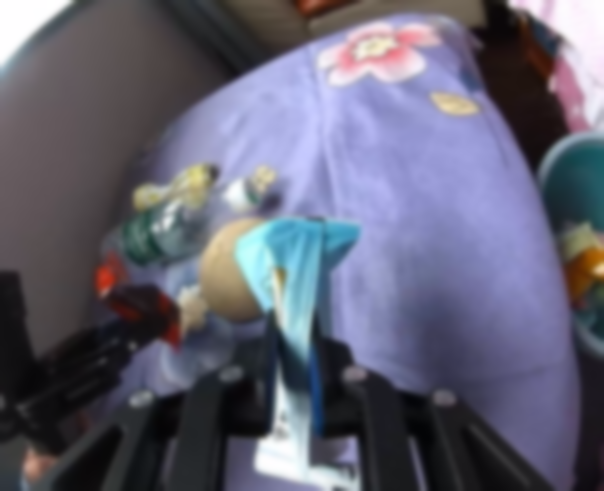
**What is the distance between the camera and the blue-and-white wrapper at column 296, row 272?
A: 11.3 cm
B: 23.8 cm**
A: 11.3 cm

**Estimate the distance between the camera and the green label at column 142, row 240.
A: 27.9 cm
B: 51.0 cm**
A: 27.9 cm

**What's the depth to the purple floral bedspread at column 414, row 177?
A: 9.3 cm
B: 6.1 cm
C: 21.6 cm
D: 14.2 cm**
C: 21.6 cm

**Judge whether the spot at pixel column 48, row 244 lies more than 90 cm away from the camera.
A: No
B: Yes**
A: No

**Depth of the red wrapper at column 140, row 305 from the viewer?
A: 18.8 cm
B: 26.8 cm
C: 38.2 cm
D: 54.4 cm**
A: 18.8 cm

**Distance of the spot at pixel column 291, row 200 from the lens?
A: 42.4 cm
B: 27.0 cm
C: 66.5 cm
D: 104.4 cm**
B: 27.0 cm

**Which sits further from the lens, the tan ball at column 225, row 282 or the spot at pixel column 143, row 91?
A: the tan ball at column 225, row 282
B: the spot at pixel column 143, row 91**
B: the spot at pixel column 143, row 91

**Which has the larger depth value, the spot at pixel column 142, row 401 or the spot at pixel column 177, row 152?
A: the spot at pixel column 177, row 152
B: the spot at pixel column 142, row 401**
A: the spot at pixel column 177, row 152

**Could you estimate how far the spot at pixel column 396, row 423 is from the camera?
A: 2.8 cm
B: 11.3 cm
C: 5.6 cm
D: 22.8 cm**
C: 5.6 cm

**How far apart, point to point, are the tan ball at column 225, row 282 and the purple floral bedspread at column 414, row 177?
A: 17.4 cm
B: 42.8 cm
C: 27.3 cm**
A: 17.4 cm

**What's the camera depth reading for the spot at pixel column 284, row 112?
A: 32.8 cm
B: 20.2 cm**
A: 32.8 cm

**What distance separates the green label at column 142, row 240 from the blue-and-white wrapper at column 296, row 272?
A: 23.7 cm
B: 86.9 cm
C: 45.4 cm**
A: 23.7 cm

